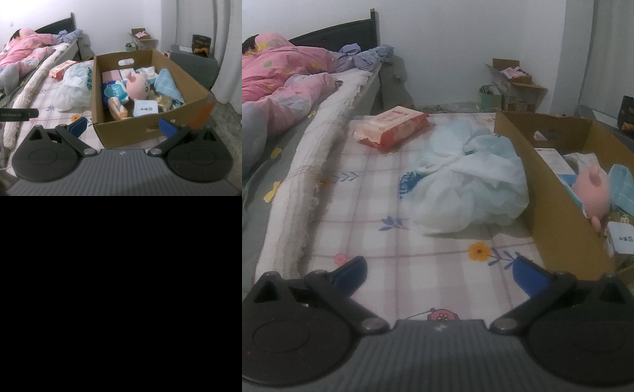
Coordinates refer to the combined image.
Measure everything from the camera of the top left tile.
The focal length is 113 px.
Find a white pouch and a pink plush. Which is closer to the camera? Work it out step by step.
White pouch: pixel (145, 109), depth ≈ 29.2 cm
Pink plush: pixel (138, 87), depth ≈ 35.3 cm
Depths: 29.2 < 35.3
Closer: white pouch
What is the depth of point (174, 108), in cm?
32.9
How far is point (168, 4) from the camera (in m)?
1.147
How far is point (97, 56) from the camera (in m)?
0.490
